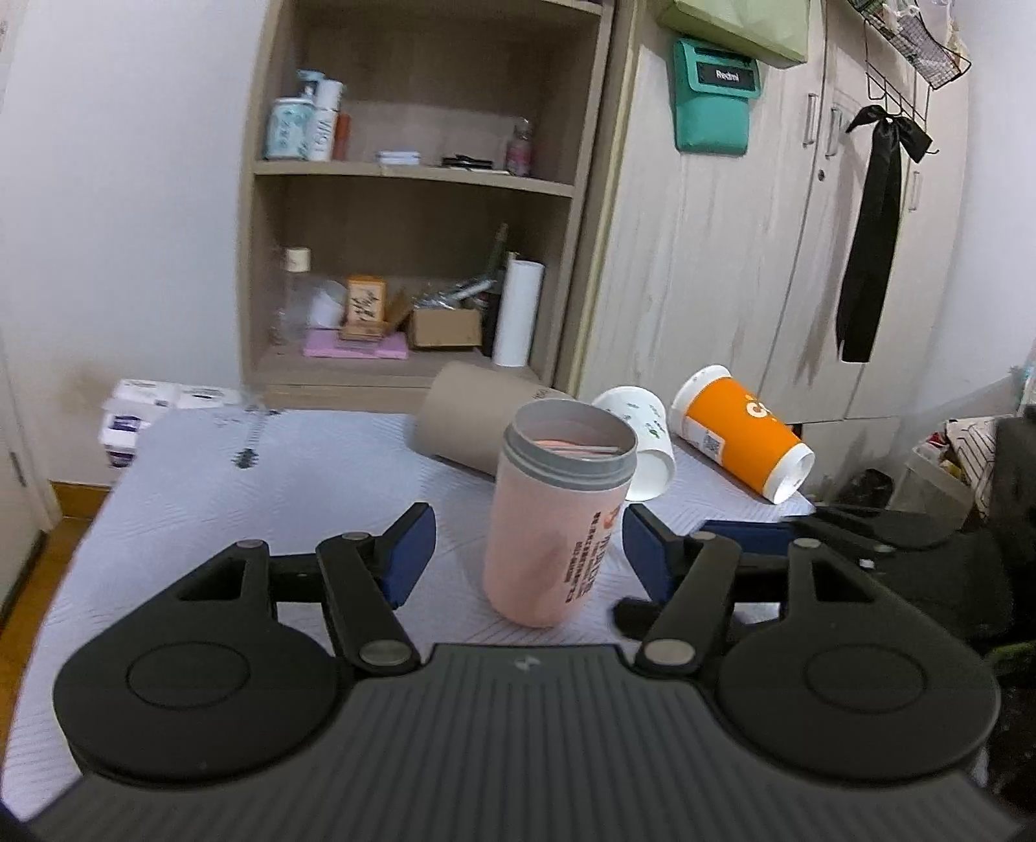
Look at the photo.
I'm about to grab the pink cup at pixel (566, 466). How wide is it? No need to be exact. -> 0.06 m.
Is the pink cup at pixel (566, 466) or the orange paper cup at pixel (713, 413) the nearer one? -> The pink cup.
Please tell me the depth of the wardrobe at pixel (724, 258) as seen from the camera. No need to be exact. -> 0.70 m.
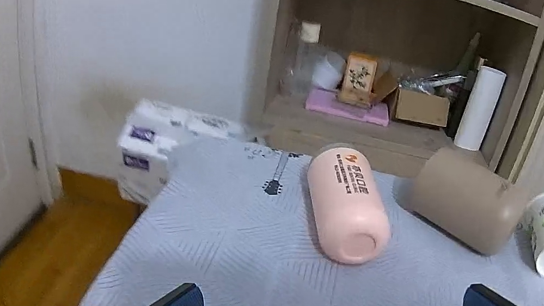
I'm about to grab the pink bottle at pixel (352, 223). How wide is it? No need to be exact. -> 0.06 m.
Please tell me the depth of the pink bottle at pixel (352, 223) as seen from the camera. No need to be exact. -> 0.32 m.
